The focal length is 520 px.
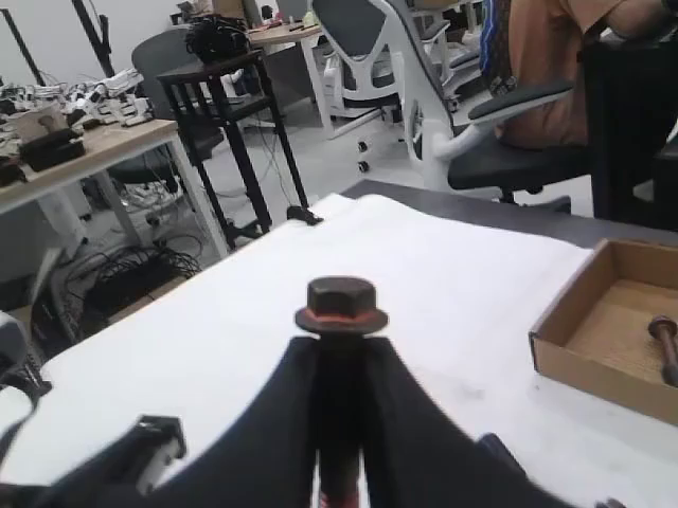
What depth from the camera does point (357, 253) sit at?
0.664 m

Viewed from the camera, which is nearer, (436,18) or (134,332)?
(134,332)

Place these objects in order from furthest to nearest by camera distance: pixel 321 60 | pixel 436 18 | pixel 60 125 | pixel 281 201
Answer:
1. pixel 321 60
2. pixel 436 18
3. pixel 281 201
4. pixel 60 125

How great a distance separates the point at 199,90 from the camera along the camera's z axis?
87.42 inches

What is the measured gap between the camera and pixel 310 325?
10.9 centimetres

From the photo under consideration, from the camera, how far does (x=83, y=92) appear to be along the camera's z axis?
74.78 inches

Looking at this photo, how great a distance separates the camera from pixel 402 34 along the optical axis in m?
1.394

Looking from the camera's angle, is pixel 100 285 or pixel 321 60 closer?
pixel 100 285

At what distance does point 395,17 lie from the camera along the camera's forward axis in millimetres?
1370

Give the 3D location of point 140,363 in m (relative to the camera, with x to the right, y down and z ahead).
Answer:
(-0.218, 0.144, 0.572)

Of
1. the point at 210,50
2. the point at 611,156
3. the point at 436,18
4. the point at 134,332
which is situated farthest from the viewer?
the point at 436,18

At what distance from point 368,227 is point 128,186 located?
2968mm

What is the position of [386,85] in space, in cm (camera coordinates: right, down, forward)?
(24.2, -76.9, 274.3)

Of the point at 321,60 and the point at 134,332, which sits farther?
the point at 321,60

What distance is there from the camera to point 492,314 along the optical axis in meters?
0.496

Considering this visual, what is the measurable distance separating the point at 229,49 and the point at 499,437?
2051mm

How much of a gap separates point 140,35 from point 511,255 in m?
4.200

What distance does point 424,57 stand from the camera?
1421 mm

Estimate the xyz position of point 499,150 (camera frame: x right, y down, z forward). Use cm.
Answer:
(50.1, -25.4, 164.3)

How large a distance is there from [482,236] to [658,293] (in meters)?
0.200

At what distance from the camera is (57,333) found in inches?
71.29

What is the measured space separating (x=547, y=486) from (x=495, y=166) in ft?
4.345

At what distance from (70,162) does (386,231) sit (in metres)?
1.311
